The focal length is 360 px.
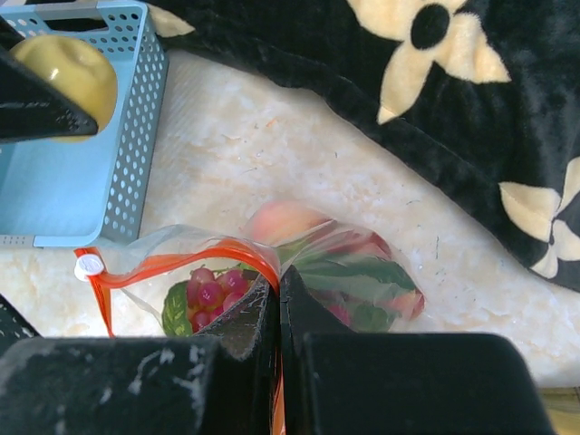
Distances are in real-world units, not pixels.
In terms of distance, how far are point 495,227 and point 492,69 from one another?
0.136 metres

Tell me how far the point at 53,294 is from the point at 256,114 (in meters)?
0.317

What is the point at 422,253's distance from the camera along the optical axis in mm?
375

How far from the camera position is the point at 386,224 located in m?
0.388

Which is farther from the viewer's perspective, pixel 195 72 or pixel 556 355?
pixel 195 72

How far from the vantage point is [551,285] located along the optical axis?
354mm

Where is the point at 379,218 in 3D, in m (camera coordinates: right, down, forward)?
(0.098, -0.002, 0.391)

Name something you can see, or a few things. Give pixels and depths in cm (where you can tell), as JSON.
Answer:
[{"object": "basket", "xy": [54, 190], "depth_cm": 43.3}, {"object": "red zipper", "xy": [208, 249]}]

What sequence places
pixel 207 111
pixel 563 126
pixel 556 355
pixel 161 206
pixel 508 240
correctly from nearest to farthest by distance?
1. pixel 563 126
2. pixel 508 240
3. pixel 556 355
4. pixel 161 206
5. pixel 207 111

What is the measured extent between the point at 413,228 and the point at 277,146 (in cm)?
18.4

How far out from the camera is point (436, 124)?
0.321 metres

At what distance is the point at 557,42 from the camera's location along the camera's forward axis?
0.266 m

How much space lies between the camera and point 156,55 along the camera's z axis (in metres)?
0.432

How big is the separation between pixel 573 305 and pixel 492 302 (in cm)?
7.6

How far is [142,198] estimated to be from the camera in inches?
16.21

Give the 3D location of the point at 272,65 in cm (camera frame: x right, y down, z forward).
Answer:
(-1.9, -16.8, 38.5)

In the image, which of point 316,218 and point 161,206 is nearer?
point 316,218

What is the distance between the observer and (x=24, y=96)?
227mm
